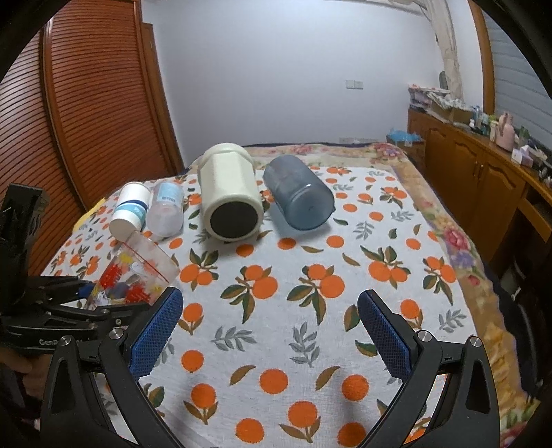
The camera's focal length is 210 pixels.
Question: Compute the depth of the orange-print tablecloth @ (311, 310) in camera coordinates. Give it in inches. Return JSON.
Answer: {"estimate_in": 6.9}

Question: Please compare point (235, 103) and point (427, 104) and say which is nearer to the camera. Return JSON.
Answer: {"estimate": "point (427, 104)"}

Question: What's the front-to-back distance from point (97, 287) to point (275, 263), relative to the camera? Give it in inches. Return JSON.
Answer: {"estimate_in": 3.3}

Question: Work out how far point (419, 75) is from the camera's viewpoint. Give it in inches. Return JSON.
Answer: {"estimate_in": 52.5}

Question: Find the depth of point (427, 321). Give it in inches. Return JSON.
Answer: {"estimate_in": 5.5}

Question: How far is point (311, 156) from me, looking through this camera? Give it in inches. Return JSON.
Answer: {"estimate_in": 46.1}

